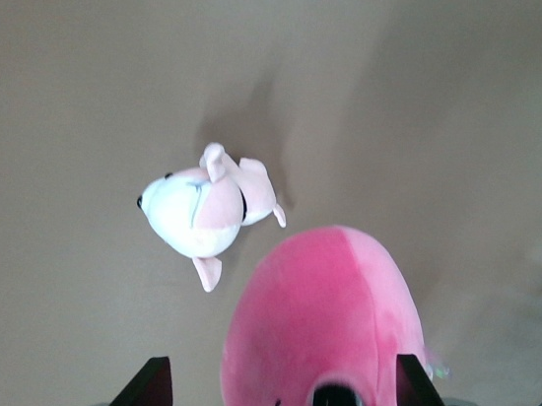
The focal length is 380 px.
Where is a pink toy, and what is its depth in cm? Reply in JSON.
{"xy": [324, 318], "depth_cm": 21.5}
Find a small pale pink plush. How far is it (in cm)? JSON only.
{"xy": [198, 208], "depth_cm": 40.5}
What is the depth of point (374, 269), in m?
0.233
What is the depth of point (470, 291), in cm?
66.2
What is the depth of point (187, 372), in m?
0.699
